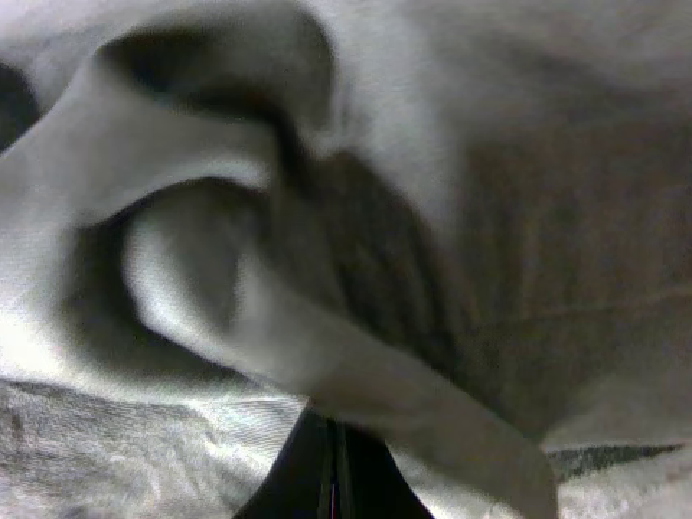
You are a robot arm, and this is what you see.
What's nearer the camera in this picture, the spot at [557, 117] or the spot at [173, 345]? the spot at [557, 117]
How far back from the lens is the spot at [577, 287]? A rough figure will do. 9 centimetres
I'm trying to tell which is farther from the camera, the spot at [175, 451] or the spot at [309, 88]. the spot at [175, 451]
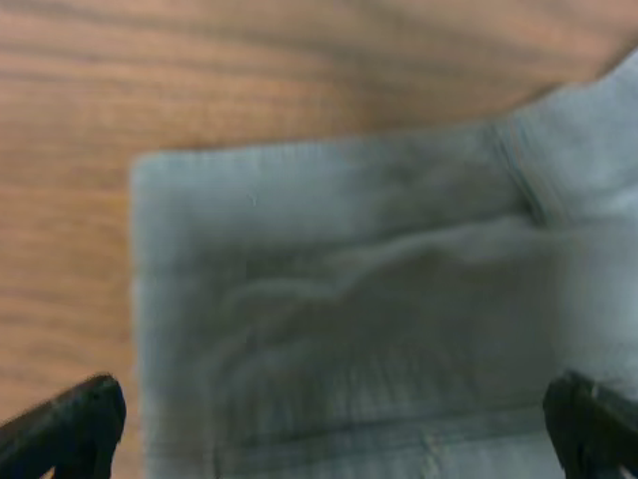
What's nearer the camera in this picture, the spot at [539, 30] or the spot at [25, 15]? the spot at [539, 30]
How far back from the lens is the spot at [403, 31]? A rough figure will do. 18 centimetres
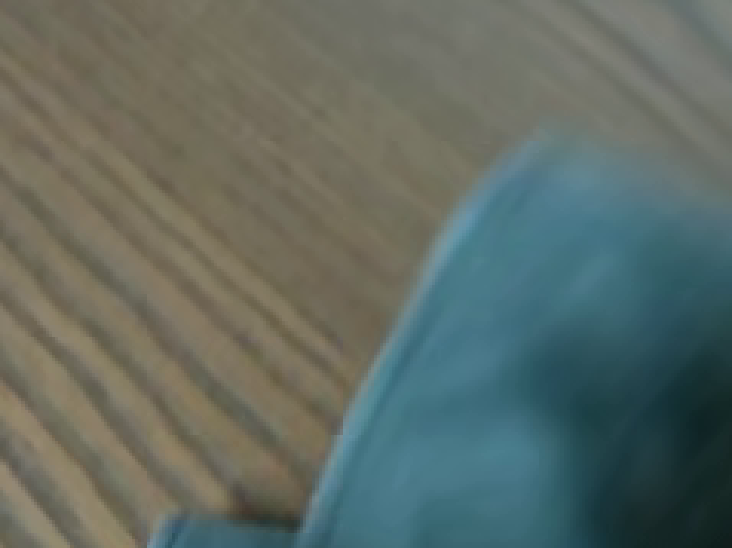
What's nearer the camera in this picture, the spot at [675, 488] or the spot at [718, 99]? the spot at [675, 488]
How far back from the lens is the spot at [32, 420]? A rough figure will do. 22 centimetres
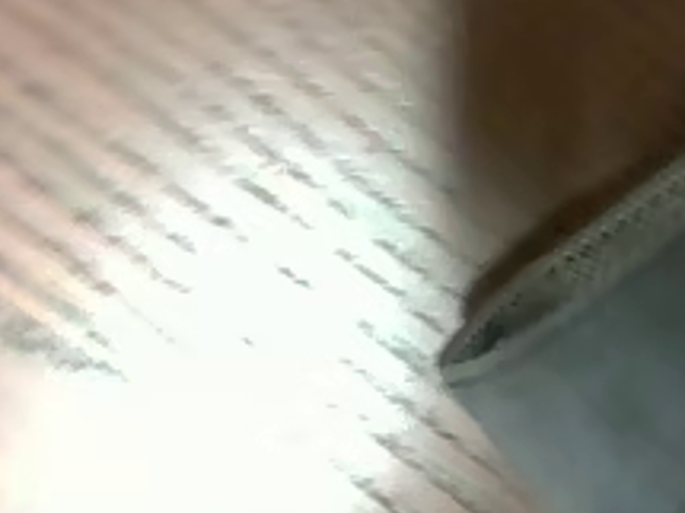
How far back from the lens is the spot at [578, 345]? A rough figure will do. 16 centimetres
